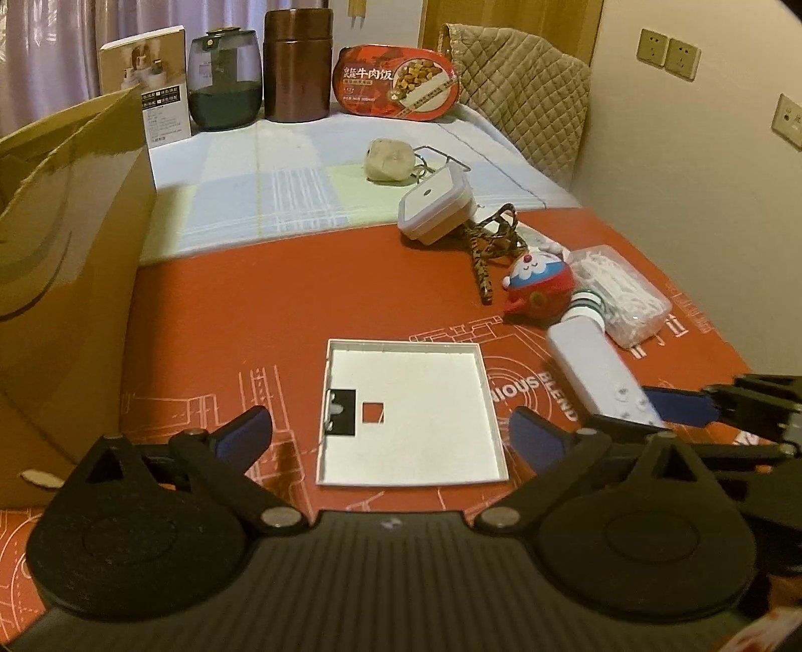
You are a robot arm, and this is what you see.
Query: Which is farther from the spot the photo was taken from, the cardboard box seen at (149,62) or the white remote seen at (589,360)?
Result: the cardboard box
Query: Would you mind estimating how wide the white square tray seen at (438,433) is?
Result: 9.0 cm
Query: depth from camera for the white square tray seen at (438,433)
Result: 18.0 cm
